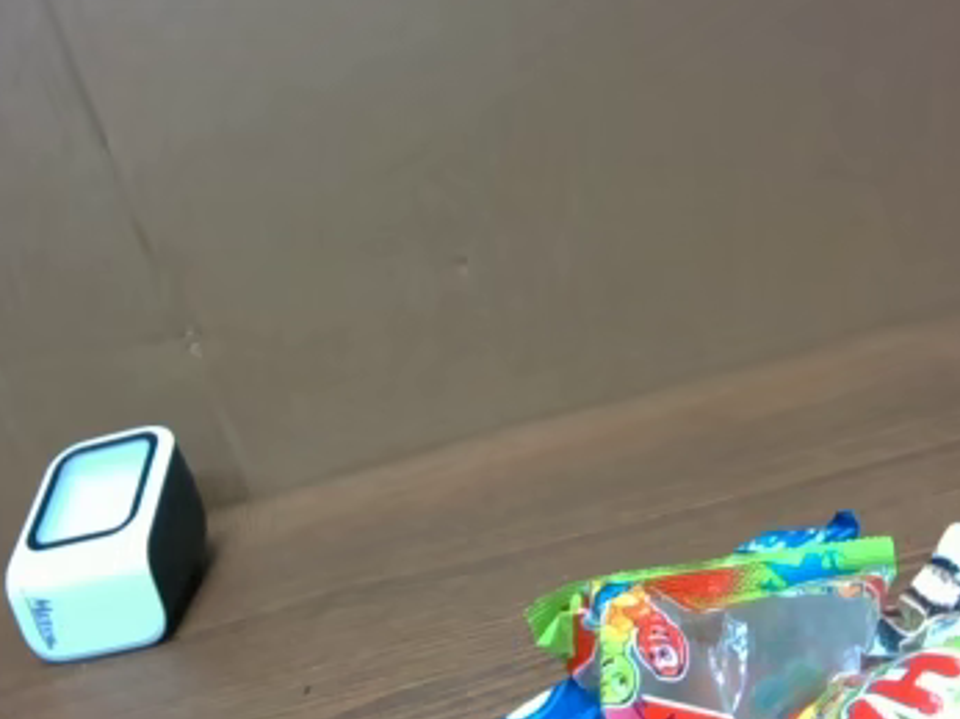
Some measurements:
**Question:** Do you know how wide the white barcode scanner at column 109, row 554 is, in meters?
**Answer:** approx. 0.114 m

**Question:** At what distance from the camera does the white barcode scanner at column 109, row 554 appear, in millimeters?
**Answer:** approx. 496 mm

